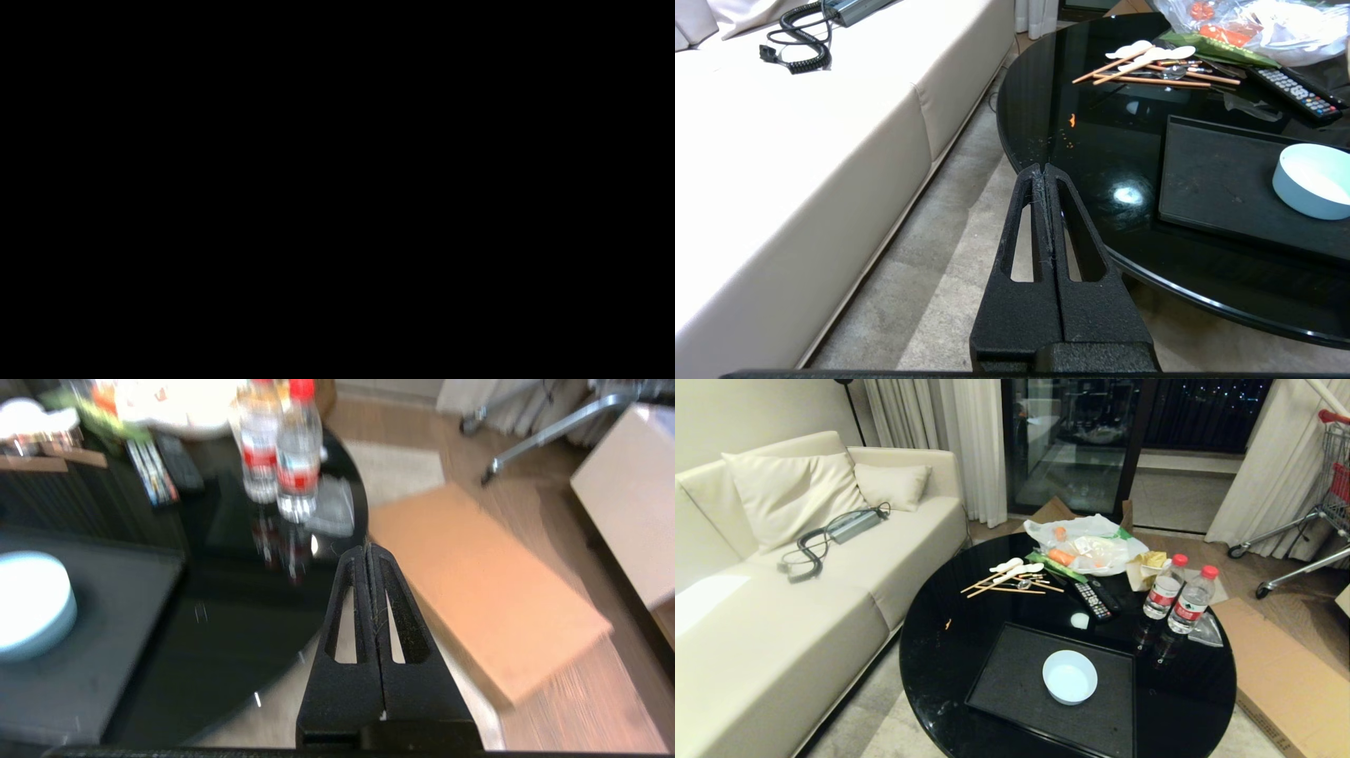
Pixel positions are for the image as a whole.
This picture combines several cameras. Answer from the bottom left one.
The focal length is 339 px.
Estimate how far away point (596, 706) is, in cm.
86.9
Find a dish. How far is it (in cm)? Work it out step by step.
Position in the image: (32, 611)
Edge pixels: (38, 552), (38, 655)
Size in the image = 655 - 552 = 103 px
True size ≈ 12.3 cm
Depth = focal length · true size / size in the image = 339 · 12.3 / 103 = 40.5 cm
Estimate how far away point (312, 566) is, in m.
0.506
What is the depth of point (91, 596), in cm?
42.7
